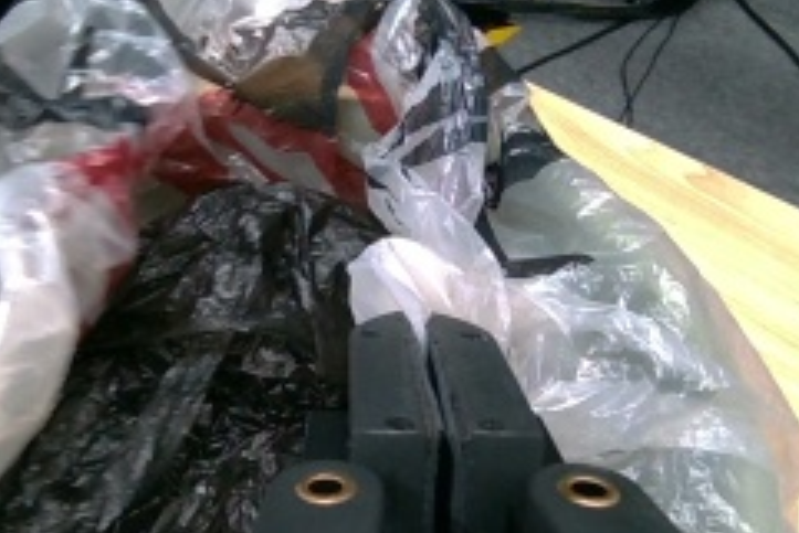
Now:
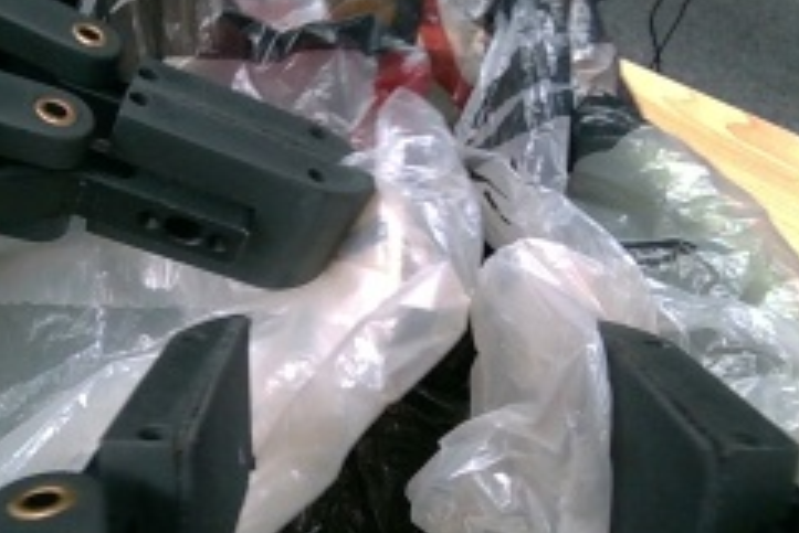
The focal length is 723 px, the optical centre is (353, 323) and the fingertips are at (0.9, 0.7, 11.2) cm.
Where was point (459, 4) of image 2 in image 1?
[390, 61]
